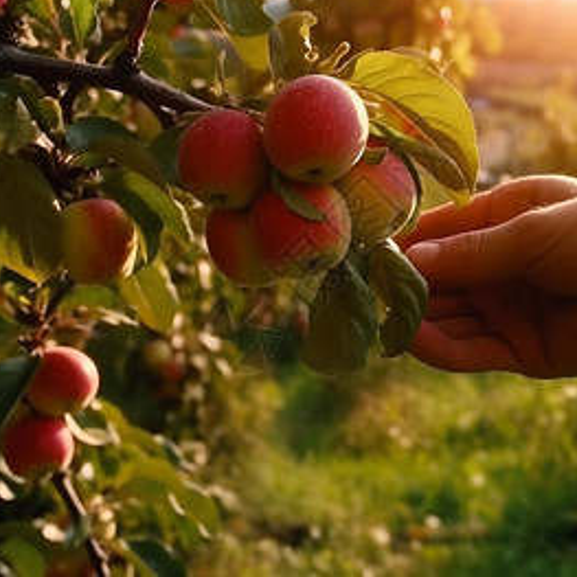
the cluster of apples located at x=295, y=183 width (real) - 14 cm
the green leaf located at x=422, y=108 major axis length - 10 cm
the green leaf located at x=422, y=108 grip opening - 5 cm
